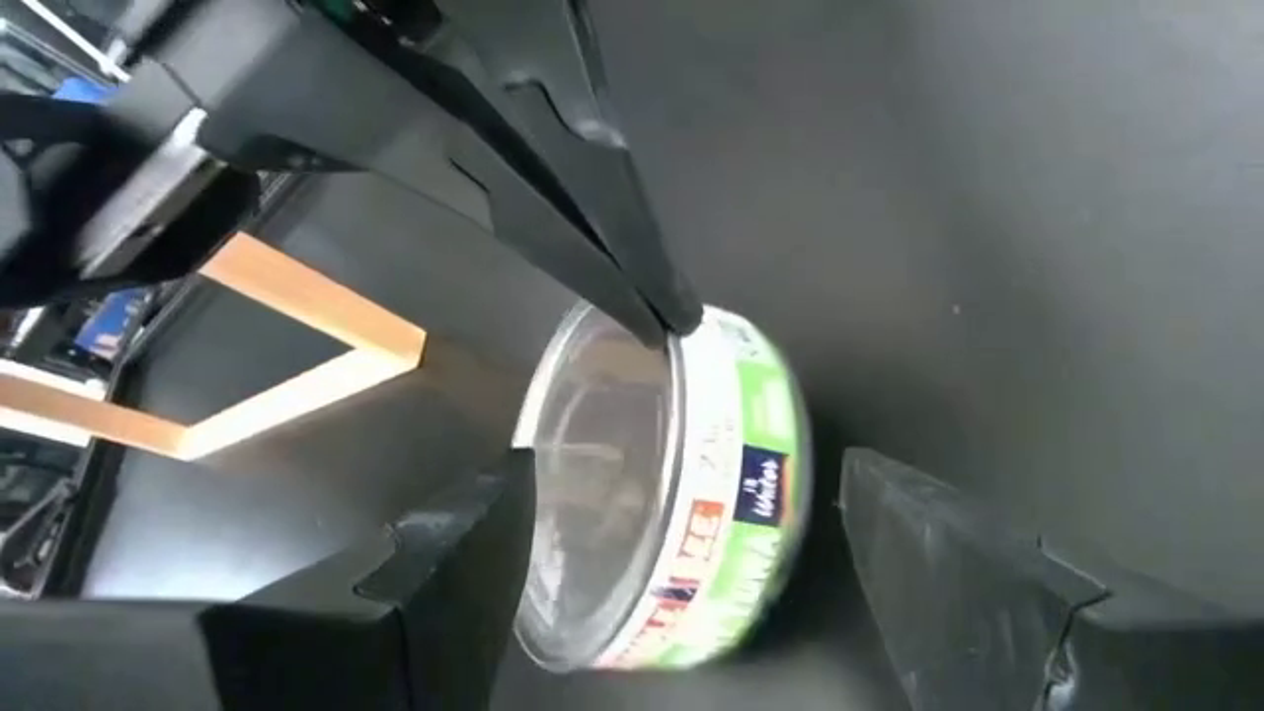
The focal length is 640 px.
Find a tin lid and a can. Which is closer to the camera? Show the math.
Tin lid: pixel (599, 421), depth ≈ 14.4 cm
Can: pixel (613, 595), depth ≈ 11.7 cm
Depths: 11.7 < 14.4
Closer: can
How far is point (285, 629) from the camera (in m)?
0.04
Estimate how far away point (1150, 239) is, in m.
0.14
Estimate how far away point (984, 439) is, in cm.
13.9
